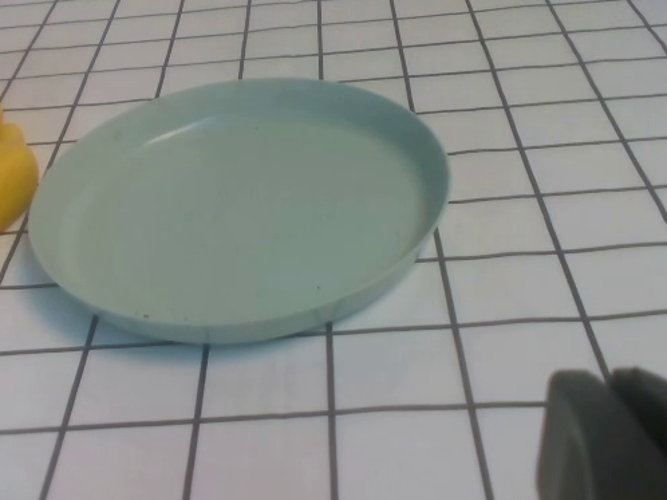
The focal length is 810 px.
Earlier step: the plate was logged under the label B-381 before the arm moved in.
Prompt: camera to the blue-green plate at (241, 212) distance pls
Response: 38.3 centimeters

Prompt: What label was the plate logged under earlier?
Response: The plate was logged under the label B-381.

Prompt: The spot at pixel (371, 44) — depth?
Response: 52.4 centimeters

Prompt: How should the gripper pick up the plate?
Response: Grip it gently by its raised rim and keep it level while lifting.

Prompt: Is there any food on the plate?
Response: No, it's empty.

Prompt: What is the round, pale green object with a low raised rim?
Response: A shallow plate

